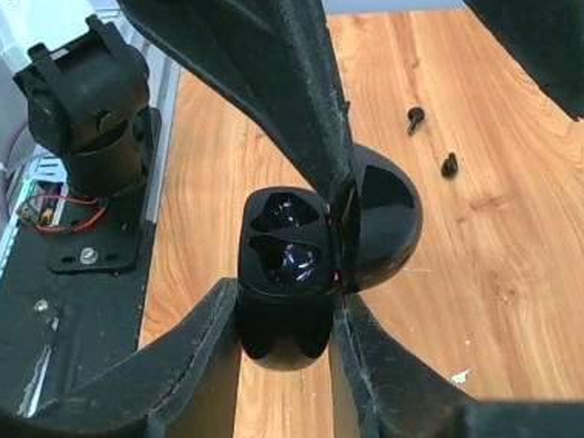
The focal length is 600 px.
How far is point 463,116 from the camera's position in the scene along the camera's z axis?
23.07 inches

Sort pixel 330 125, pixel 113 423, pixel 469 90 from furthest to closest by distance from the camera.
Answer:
1. pixel 469 90
2. pixel 330 125
3. pixel 113 423

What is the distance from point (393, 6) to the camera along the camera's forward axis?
0.74 m

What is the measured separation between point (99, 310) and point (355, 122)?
11.65 inches

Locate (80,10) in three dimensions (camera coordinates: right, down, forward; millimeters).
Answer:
(-149, -147, 425)

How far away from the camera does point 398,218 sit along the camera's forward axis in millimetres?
124

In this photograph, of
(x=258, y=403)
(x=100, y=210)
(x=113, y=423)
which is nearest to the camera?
(x=113, y=423)

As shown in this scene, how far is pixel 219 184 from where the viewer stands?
542 millimetres

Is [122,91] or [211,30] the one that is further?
[122,91]

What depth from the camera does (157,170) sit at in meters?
0.56

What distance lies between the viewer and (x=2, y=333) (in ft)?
1.46

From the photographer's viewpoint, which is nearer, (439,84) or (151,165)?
(151,165)

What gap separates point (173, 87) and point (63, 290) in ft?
0.87

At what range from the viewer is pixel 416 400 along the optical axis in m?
0.08

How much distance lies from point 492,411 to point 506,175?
0.53 metres

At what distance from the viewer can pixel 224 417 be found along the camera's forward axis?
110mm

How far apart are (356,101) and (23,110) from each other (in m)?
0.34

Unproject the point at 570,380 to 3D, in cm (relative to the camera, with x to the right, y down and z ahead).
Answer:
(19.0, 10.9, 40.0)

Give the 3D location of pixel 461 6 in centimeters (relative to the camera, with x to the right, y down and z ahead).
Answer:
(21.4, -26.7, 74.5)

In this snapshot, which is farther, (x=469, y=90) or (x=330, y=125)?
(x=469, y=90)

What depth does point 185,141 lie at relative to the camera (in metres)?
0.58

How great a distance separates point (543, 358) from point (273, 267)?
34.7 centimetres

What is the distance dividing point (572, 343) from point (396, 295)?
5.06 inches
